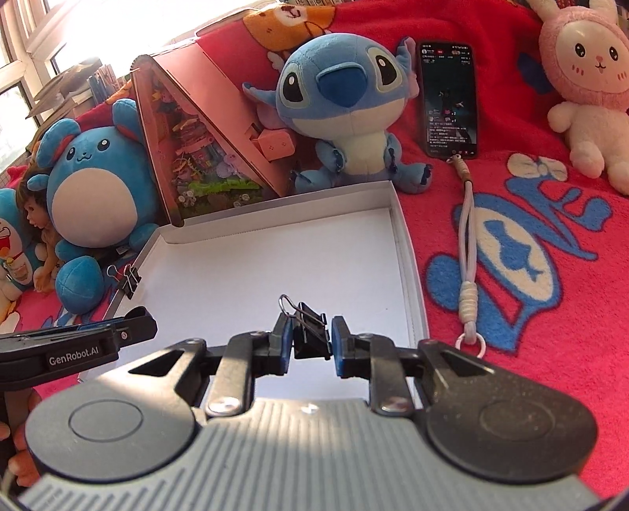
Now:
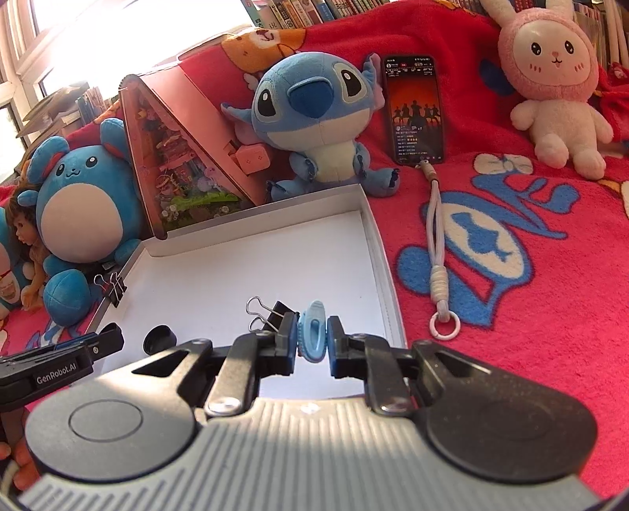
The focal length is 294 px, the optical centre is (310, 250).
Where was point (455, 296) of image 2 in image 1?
[482, 316]
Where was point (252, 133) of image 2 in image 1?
[276, 117]
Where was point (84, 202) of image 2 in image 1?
[96, 188]
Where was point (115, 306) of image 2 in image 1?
[129, 297]
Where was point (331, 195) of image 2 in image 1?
[360, 190]
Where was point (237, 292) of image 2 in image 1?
[257, 291]
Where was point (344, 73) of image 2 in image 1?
[379, 59]
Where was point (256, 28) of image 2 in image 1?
[281, 3]
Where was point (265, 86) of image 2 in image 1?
[291, 68]
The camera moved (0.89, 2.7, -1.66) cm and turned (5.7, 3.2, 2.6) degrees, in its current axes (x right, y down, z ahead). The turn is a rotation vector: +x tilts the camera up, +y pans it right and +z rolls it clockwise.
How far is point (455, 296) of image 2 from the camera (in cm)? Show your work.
Match in image 1: (482, 316)
Lens distortion: too large to triangulate
Estimated depth ~ 21.0 cm
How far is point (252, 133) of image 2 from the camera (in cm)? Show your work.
Match in image 1: (276, 117)
Lens distortion: too large to triangulate
Estimated depth ~ 35.8 cm
